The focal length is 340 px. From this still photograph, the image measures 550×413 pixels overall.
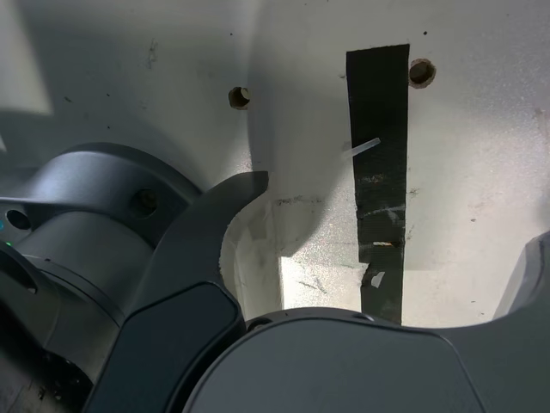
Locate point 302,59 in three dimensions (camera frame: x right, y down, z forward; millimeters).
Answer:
(11, -53, 119)

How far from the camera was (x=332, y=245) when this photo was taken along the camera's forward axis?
16.2 cm

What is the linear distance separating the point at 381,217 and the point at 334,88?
6.0cm

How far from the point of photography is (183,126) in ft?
0.47

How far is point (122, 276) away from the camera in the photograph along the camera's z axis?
0.455 feet

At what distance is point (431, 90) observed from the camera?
0.381 feet

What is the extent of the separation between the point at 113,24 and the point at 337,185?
0.11 meters

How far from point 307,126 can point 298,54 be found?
0.03m

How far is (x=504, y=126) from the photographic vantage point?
0.12 m

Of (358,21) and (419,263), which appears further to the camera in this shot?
(419,263)

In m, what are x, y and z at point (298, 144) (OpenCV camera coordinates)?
(0.011, -0.025, 0.138)

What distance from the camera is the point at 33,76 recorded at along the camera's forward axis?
0.15m

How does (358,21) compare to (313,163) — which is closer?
(358,21)

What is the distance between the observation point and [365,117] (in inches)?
4.96

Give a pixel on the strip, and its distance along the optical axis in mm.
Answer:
(378, 181), 139 mm

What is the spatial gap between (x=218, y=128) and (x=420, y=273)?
0.12 m

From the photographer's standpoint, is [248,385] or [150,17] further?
[150,17]

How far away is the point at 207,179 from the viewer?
0.513 feet
